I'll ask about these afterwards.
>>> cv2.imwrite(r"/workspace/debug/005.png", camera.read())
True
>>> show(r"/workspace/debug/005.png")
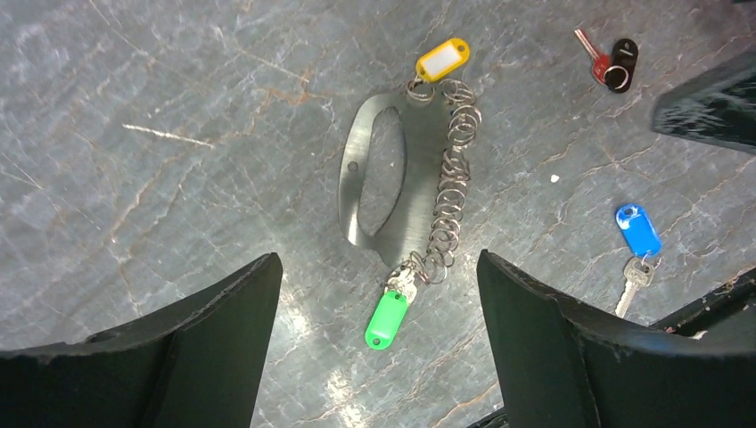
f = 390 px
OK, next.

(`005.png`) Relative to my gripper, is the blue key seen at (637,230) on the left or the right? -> right
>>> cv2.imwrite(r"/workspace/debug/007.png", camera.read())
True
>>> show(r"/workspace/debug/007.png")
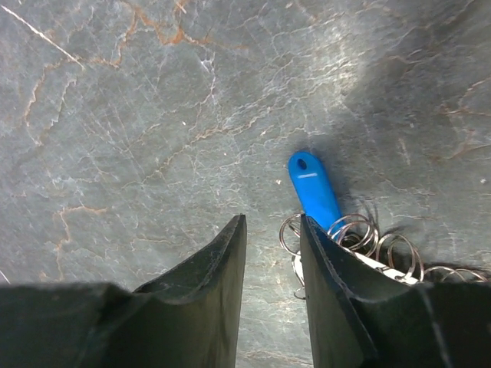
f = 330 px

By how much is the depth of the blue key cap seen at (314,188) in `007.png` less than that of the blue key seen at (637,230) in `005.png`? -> 16.2 centimeters
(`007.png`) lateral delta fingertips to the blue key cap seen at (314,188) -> right: 2.0 centimeters
